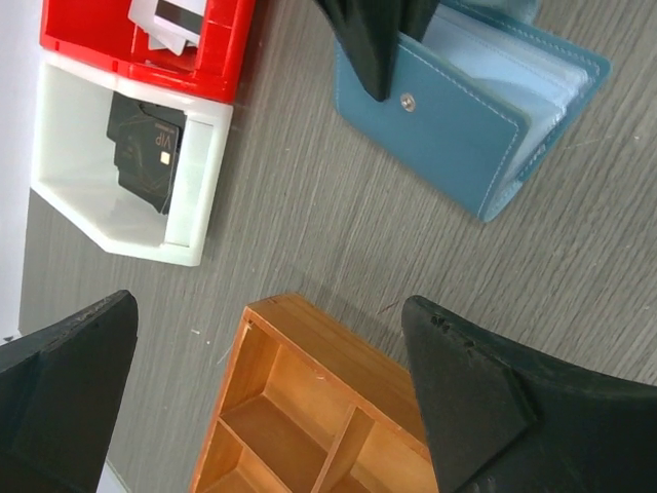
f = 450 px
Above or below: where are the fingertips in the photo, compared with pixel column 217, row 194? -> In the photo, the fingertips are below pixel column 217, row 194.
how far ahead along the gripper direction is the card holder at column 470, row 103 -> The forward offset of the card holder at column 470, row 103 from the gripper's fingertips along the gripper's axis is 6.8 centimetres.
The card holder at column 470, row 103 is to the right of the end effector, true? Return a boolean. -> True
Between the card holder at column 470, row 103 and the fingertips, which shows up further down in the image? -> The fingertips are further down in the image.
